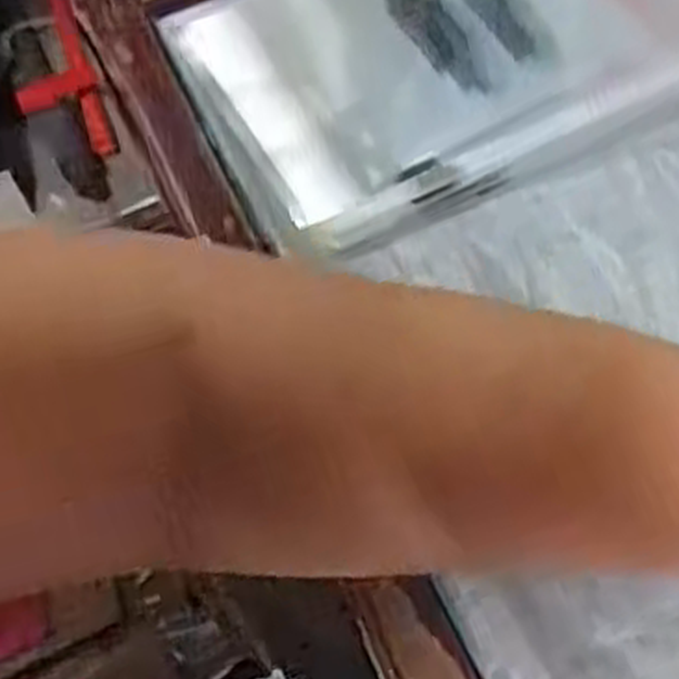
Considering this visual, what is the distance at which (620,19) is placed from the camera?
0.423 m

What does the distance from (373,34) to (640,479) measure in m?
0.234

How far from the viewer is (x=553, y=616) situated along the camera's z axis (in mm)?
303

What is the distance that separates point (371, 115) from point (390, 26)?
4.5cm

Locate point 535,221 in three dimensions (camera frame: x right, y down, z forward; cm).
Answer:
(6.9, -4.2, 38.5)

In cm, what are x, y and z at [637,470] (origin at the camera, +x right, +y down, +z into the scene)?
(6.8, 3.0, 24.9)

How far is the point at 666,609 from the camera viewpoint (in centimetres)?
30.6

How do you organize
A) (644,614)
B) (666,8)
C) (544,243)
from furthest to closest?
(666,8)
(544,243)
(644,614)

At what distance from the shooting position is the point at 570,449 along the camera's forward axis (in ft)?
0.811

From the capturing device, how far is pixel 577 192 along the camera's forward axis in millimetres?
391

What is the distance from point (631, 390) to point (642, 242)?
0.449 feet

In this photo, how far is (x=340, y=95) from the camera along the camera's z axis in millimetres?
410

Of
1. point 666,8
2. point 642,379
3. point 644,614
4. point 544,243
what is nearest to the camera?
point 642,379

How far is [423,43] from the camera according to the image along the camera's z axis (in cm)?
41.6

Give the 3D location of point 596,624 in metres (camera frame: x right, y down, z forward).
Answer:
(0.072, 0.080, 0.303)

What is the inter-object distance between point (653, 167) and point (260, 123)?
0.477ft

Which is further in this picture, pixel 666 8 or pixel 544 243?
pixel 666 8

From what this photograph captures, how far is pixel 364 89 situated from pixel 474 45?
49 mm

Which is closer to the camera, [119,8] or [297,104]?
[297,104]

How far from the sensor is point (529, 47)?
42.3 cm

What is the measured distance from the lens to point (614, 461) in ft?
0.816

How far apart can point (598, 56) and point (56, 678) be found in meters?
0.633

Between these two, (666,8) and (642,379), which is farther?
(666,8)
